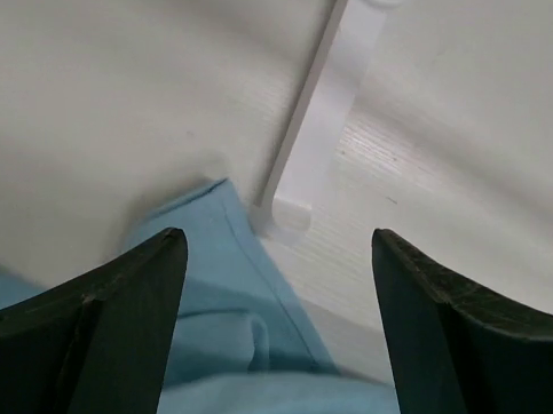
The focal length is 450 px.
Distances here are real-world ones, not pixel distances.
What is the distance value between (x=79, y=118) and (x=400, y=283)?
233 mm

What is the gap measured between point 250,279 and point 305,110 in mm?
119

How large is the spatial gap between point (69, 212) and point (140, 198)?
0.043 metres

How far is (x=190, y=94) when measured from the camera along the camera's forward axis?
0.938ft

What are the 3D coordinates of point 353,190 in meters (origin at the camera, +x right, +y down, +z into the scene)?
(0.056, -0.012, 0.322)

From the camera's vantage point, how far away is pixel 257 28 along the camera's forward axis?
289 millimetres

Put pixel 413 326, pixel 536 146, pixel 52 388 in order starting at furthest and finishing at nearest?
pixel 536 146 > pixel 413 326 > pixel 52 388

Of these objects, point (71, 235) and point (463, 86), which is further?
point (463, 86)

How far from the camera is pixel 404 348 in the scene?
0.107m

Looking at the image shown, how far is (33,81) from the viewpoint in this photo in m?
0.265

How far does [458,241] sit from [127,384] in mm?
305

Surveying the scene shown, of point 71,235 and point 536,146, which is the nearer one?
point 71,235

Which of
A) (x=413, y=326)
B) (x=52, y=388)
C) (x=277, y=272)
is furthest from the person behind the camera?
(x=277, y=272)

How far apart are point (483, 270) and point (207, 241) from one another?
0.224 metres

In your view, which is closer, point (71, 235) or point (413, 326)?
point (413, 326)

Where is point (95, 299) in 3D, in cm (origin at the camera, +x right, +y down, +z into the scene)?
(-3.5, 1.8, 8.9)

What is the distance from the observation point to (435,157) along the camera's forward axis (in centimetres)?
33.4

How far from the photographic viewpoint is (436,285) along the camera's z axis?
9.3 centimetres

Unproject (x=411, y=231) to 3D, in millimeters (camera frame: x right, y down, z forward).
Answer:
(103, 19, 338)

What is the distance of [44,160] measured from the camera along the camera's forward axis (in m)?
0.273

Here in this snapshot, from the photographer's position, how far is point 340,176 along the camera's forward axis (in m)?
0.318

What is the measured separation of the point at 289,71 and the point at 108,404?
24.7 cm

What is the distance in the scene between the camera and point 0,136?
0.265 m
